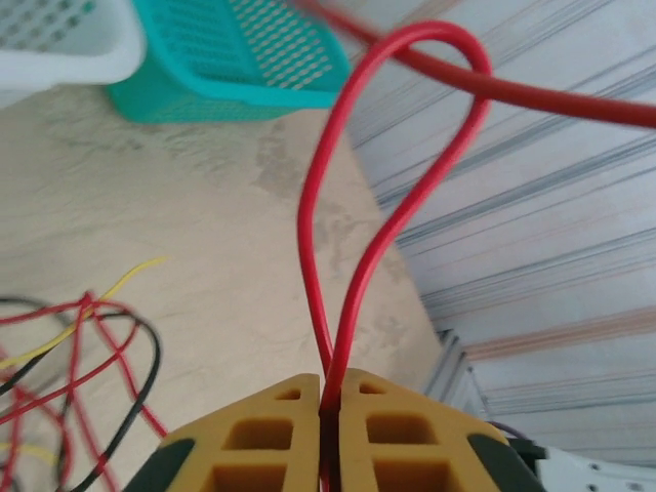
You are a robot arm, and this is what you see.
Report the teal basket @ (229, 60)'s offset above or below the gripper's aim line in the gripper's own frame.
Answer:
Up 6.0 cm
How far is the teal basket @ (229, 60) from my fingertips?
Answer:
44.1 cm
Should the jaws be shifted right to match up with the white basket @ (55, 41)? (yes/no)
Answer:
No
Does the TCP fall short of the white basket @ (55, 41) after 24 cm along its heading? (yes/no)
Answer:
No
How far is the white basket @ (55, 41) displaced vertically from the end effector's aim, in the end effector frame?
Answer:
Up 7.7 cm
